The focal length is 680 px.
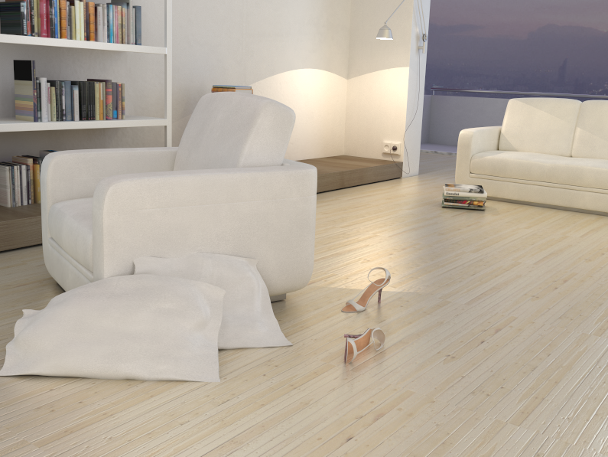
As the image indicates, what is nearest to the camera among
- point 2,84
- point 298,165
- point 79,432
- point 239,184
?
point 79,432

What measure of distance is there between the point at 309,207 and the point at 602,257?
2.02m

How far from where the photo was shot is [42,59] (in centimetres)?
423

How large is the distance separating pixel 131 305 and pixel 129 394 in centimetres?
30

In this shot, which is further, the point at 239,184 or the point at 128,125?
the point at 128,125

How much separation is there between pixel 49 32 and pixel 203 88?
1.68 m

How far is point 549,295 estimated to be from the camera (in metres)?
3.09

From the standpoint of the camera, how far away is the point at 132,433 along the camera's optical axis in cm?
179

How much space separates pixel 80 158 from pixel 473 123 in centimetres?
802

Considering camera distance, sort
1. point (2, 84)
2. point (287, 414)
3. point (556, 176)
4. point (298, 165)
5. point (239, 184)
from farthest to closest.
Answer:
1. point (556, 176)
2. point (2, 84)
3. point (298, 165)
4. point (239, 184)
5. point (287, 414)

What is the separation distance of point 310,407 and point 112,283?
31.6 inches

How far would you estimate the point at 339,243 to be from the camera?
3951 millimetres

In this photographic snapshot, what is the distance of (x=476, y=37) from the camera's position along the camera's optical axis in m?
12.7

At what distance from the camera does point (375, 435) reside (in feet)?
5.99

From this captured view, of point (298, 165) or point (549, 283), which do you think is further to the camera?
point (549, 283)

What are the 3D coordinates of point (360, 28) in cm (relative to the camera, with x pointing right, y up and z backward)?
(57, 201, -677)

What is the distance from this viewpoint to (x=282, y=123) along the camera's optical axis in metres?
2.74

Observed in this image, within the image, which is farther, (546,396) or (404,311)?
(404,311)

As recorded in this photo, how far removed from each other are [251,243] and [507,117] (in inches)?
163

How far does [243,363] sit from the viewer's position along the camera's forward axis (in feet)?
7.37

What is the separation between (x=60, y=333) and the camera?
2.14 metres

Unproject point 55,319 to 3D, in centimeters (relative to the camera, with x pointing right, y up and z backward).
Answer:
(-79, -29, -217)

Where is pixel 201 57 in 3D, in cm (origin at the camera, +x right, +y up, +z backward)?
(-80, 134, -529)
